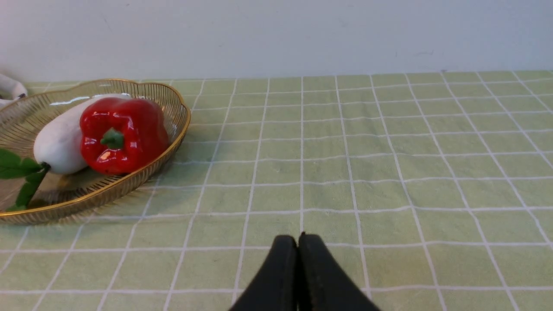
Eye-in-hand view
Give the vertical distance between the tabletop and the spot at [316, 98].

It's 0.0cm up.

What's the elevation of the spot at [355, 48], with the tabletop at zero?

It's 3.8cm up.

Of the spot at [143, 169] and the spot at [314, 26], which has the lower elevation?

It's the spot at [143, 169].

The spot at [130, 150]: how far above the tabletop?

Its height is 4.2cm.

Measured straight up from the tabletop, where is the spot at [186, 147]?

Its height is 0.0cm.

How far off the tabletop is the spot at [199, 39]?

It's 5.6cm up.

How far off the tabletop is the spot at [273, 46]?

It's 4.4cm up.

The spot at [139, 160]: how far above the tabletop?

Its height is 3.0cm.

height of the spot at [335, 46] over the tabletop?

Its height is 4.2cm.

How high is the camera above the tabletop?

The camera is at 24.0cm.

